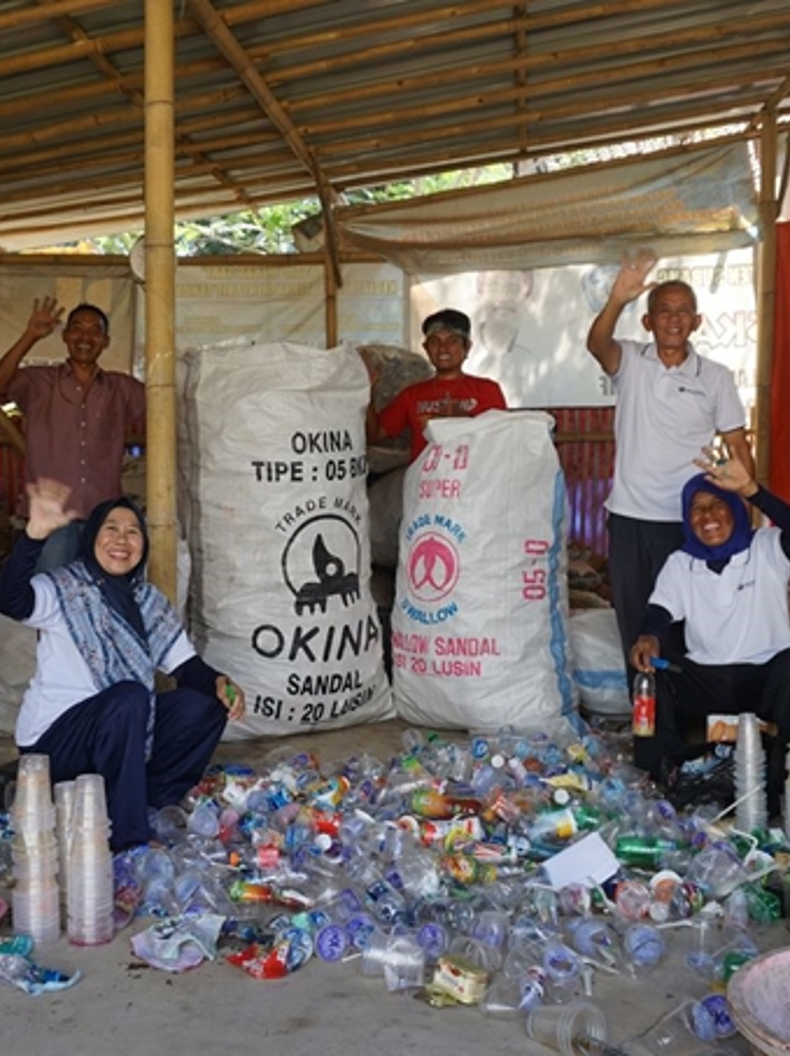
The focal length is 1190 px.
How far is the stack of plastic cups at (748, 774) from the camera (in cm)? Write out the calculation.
Edges: (749, 713), (751, 835)
True span ≈ 30.4 cm
Span in pixels = √((751 - 749)² + (835 - 713)²) = 122 px
Distance = focal length · true span / span in pixels = 1190 · 30.4 / 122 = 296.5 cm
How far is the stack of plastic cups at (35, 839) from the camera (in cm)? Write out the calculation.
Edges: (35, 753), (39, 947)
True span ≈ 40.2 cm
Span in pixels = √((39 - 35)² + (947 - 753)²) = 194 px
Distance = focal length · true span / span in pixels = 1190 · 40.2 / 194 = 246.6 cm
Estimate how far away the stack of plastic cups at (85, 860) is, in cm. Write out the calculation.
Edges: (89, 774), (89, 946)
True span ≈ 35.6 cm
Span in pixels = 946 - 774 = 172 px
Distance = focal length · true span / span in pixels = 1190 · 35.6 / 172 = 246.3 cm
